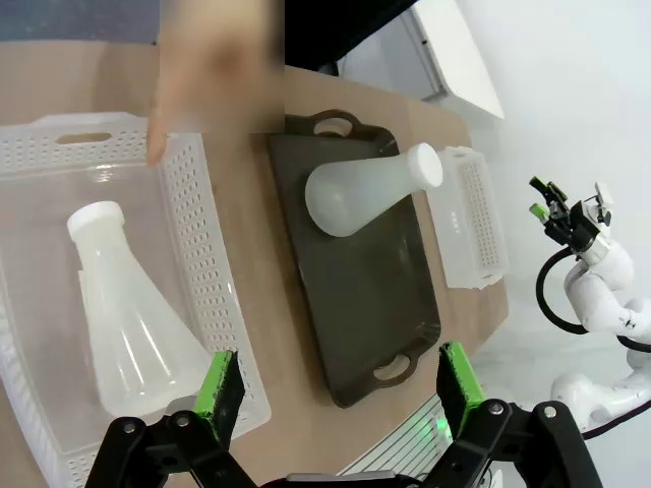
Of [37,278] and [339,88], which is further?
[339,88]

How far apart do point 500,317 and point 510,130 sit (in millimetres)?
904

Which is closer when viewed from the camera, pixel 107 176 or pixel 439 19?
pixel 107 176

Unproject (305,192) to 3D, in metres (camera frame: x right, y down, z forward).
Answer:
(-0.025, -0.074, 0.487)

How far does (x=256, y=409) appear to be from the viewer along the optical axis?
31.9 cm

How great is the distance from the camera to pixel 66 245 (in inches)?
10.82

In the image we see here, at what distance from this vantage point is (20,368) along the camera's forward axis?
217 millimetres

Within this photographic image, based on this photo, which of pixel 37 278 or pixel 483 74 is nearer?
pixel 37 278

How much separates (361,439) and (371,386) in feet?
0.270

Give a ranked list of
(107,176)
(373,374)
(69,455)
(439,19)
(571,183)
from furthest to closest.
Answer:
1. (571,183)
2. (439,19)
3. (373,374)
4. (107,176)
5. (69,455)

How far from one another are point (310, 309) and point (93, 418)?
27.6cm

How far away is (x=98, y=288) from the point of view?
0.814 feet

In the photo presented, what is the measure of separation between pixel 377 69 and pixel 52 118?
1.159 meters

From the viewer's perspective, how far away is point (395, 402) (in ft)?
1.783

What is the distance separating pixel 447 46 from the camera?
1.074 m

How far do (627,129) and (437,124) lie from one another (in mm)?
937

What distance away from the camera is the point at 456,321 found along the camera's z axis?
720mm

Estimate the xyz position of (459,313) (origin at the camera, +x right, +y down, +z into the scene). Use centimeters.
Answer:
(28.4, 13.7, 73.6)

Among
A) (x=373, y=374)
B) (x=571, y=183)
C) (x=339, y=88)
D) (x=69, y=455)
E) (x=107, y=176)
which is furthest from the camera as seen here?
(x=571, y=183)

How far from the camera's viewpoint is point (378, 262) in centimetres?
57.5

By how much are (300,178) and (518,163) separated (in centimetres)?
128.2

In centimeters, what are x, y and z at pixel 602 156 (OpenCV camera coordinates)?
(111.0, -36.9, 114.7)

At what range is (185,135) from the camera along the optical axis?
0.312 meters
